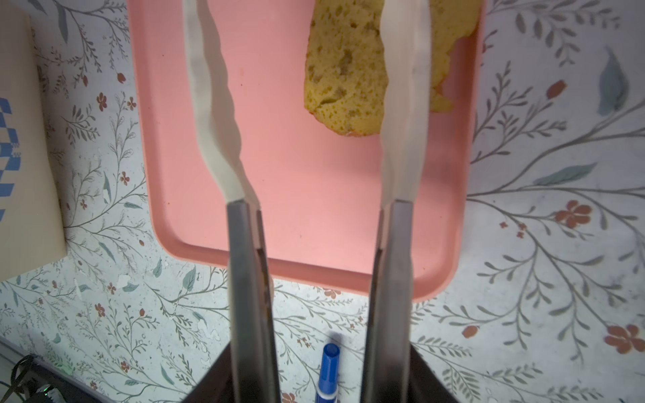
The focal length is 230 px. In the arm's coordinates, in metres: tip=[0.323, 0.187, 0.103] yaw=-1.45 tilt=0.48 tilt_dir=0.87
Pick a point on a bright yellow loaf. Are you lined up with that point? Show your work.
Bright yellow loaf: at (346, 79)
Going straight down, the gripper lands at: (355, 252)
Error right in the image ≈ -0.003 m
Error up in the image ≈ 0.110 m
Image right, in the arm's axes = (cos(yaw), sin(yaw)) = (cos(-1.45), sin(-1.45)) = (0.121, -0.993)
Image up, in the arm's axes = (-sin(yaw), cos(yaw)) = (0.993, 0.121)
Move = error right · image right + error up · image up = -0.003 · (0.121, -0.993) + 0.110 · (0.993, 0.121) = (0.109, 0.016) m
New position = tip + move = (0.323, 0.187) + (0.109, 0.016) = (0.432, 0.203) m
Length of the move = √(0.109² + 0.016²) = 0.110 m
Lined up (within 0.02 m)? 0.110 ≥ 0.02, so no
